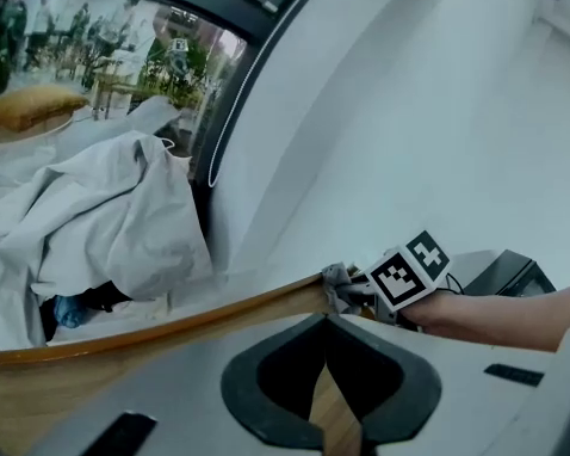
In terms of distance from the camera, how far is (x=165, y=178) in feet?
0.975

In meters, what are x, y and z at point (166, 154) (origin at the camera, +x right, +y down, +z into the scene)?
(-0.225, -0.134, 0.304)

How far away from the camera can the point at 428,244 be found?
0.556 ft

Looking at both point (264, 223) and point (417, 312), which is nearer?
point (417, 312)

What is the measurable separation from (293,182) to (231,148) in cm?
20.6

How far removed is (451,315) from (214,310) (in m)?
0.263

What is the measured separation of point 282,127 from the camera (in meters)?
0.299

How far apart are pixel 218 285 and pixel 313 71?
0.557 meters

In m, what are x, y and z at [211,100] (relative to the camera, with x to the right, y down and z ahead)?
(-0.253, -0.407, 0.512)

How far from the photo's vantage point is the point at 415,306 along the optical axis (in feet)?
0.538

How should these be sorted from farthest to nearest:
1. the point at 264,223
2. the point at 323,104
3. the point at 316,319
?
the point at 264,223 > the point at 323,104 > the point at 316,319

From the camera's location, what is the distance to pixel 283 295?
0.268 metres

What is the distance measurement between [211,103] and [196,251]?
48.0 cm

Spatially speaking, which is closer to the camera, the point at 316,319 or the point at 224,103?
the point at 316,319

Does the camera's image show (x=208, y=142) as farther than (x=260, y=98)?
Yes

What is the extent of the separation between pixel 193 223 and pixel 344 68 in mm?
358

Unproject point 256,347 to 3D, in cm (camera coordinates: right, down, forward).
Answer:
(-1.3, 5.1, 7.0)

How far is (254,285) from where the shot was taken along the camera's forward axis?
1.825 feet

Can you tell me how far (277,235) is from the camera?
1.510ft

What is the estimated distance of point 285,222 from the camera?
0.447 meters

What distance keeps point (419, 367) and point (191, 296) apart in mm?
534

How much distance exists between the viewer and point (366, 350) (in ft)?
0.214

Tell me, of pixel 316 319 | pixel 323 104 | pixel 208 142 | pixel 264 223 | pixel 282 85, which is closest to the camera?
pixel 316 319
